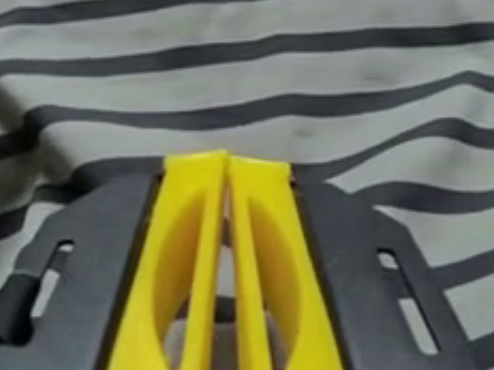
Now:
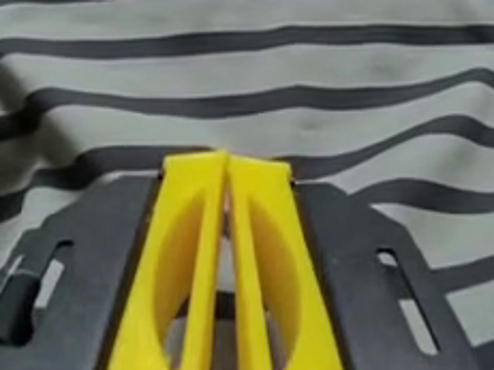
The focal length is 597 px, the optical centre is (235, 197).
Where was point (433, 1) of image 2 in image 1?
[423, 2]
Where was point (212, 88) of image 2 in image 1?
[205, 100]
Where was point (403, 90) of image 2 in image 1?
[394, 94]
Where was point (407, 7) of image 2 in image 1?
[397, 10]
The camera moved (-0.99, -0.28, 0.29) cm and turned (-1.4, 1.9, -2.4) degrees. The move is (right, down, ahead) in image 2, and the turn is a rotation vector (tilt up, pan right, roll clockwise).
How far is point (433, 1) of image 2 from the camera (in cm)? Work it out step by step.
Same point in image 1: (423, 2)
Lens distortion: too large to triangulate
Depth by eye ~ 29.2 cm
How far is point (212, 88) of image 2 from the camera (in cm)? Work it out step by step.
Same point in image 1: (205, 100)
Lens distortion: small
Without the rotation = (205, 100) rotated by (1.4, -1.9, 2.4) degrees = (189, 83)
Disparity in x = 189 - 212 = -23 px
Pixels from centre = 189 - 235 = -46 px
Depth = (focal length * move right - pixels from centre * move ahead) / disparity = (597 * (-0.99) - (-46) * 0.29) / (-23) = (-591.03 - (-13.34)) / (-23) = -577.69 / (-23) = 25.1 cm
